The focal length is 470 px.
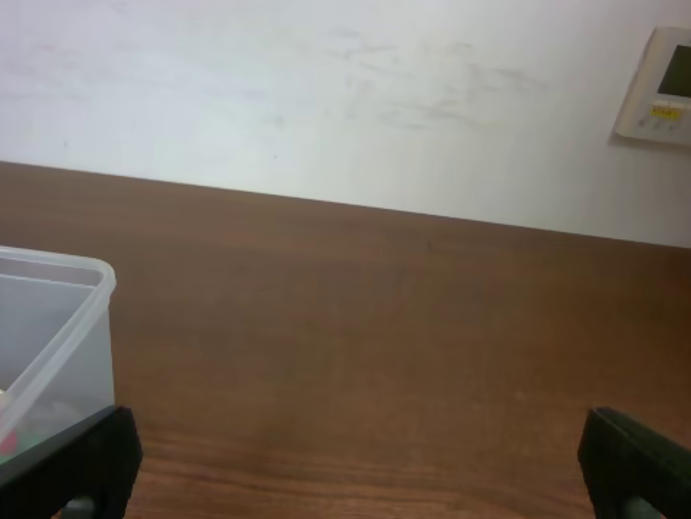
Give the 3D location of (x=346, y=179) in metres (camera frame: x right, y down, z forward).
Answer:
(0.002, -0.107, 0.628)

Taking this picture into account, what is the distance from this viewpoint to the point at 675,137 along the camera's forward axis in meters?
0.589

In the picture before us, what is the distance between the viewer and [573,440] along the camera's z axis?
325 millimetres

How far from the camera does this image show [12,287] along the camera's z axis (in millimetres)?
267

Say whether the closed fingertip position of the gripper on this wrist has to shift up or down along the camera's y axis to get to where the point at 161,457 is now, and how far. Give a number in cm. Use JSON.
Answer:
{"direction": "down", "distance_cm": 8.2}

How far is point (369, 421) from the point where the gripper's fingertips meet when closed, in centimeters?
23.7

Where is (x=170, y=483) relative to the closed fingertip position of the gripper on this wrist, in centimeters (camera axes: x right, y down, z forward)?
(-10.0, 9.1, 16.8)

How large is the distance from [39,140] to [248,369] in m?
0.475

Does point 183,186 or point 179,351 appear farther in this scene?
point 183,186

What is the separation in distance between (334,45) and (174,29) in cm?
18.6

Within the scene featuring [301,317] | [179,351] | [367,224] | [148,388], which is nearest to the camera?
[148,388]

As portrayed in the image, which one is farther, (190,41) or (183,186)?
(183,186)

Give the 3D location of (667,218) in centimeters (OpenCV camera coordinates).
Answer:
(45.7, -5.8, 64.6)

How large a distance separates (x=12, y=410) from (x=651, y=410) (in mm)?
415

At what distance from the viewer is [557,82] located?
56.7 centimetres

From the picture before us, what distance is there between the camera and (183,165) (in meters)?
0.620

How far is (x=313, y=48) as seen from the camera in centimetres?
55.4

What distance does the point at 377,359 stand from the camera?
37.5 centimetres

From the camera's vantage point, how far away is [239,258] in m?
0.482

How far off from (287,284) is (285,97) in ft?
0.848

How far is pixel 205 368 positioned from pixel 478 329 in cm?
24.0

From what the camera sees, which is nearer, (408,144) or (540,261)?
(540,261)

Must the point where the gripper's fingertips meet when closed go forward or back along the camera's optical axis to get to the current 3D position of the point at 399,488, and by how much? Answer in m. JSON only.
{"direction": "forward", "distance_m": 0.183}

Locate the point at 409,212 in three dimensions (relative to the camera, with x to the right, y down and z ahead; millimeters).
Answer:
(89, -65, 647)

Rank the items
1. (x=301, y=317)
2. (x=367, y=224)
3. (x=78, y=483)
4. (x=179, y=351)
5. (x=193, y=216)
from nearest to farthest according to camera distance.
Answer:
(x=78, y=483) → (x=179, y=351) → (x=301, y=317) → (x=193, y=216) → (x=367, y=224)

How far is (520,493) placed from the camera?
0.929 feet

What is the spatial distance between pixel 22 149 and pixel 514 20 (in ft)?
2.088
